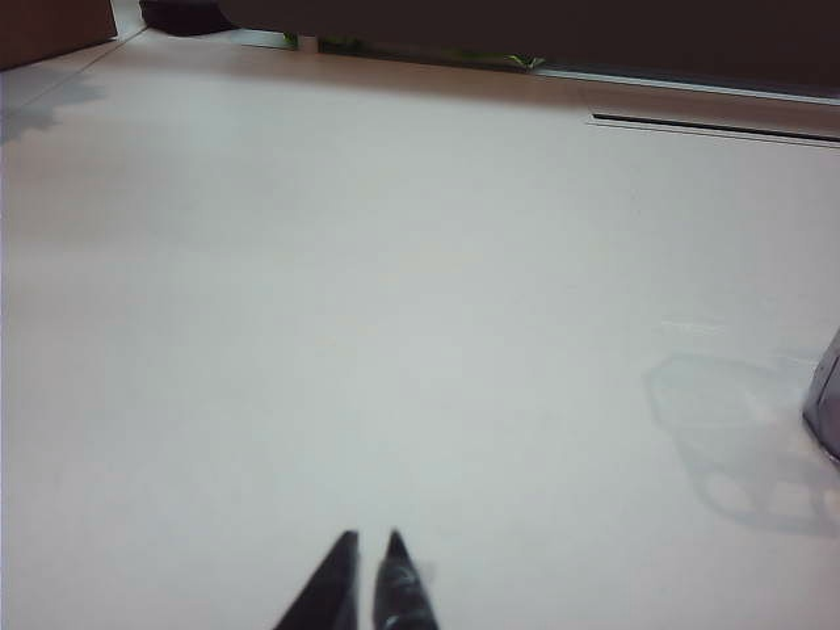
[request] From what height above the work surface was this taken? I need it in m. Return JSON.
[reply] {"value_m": 0.207}
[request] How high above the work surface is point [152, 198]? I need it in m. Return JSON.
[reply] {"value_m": 0.000}
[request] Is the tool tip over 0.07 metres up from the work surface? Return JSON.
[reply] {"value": true}
